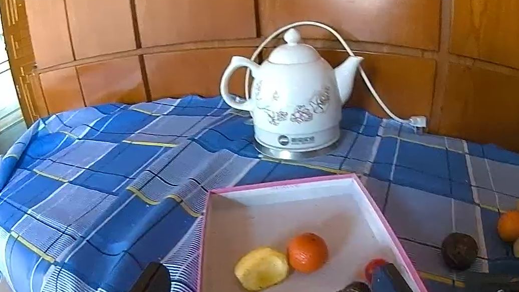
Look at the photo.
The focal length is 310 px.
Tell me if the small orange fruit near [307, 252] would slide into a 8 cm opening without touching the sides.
yes
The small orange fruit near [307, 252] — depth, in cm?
about 27.5 cm
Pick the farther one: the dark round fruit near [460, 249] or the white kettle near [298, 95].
the white kettle
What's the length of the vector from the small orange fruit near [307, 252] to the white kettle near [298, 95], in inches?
about 9.9 in
